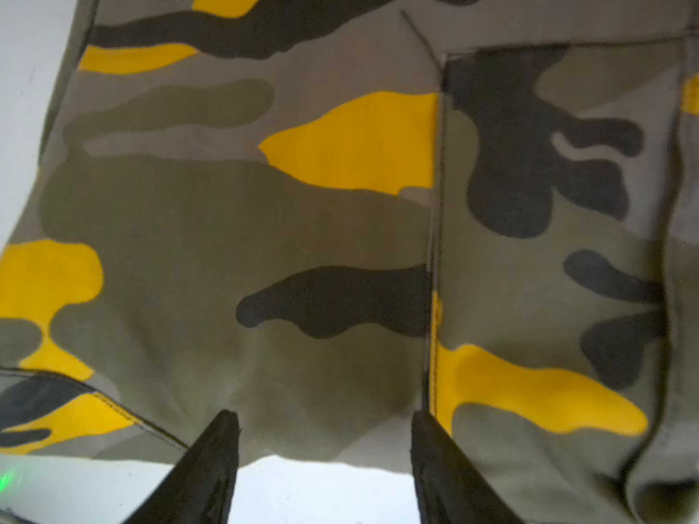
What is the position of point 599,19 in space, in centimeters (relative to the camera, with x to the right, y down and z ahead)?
(7.4, -6.8, 9.4)

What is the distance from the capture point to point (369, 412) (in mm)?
110

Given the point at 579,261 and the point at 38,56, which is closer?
the point at 579,261

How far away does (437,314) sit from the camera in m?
0.11

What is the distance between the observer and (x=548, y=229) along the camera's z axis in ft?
0.33

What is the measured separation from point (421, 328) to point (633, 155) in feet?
0.26

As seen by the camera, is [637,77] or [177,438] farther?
[177,438]

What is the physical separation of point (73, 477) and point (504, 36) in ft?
1.02

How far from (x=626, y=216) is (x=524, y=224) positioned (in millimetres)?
28

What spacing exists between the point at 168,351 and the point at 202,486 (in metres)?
0.07

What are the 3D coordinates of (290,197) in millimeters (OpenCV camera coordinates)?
(-23, -23, 110)

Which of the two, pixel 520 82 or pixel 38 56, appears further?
pixel 38 56

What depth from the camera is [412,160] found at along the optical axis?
0.342ft

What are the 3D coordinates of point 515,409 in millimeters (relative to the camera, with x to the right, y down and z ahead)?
(56, 47, 105)

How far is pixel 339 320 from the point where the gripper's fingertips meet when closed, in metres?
0.04

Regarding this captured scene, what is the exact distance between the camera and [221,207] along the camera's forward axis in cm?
11.1

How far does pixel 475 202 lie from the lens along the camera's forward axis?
102 mm

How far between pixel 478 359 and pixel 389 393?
3.3 cm

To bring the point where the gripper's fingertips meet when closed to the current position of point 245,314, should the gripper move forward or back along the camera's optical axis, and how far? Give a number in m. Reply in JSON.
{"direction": "forward", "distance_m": 0.021}

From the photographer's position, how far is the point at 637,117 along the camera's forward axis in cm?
9.4

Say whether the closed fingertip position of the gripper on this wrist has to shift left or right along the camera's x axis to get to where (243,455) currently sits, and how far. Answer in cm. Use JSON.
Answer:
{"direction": "left", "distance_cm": 3.5}

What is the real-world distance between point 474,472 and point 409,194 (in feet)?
0.25

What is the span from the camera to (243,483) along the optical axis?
185 millimetres

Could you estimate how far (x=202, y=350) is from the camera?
0.12 metres

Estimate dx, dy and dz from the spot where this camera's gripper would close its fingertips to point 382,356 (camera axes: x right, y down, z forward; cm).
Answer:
(2.1, -1.8, 1.7)
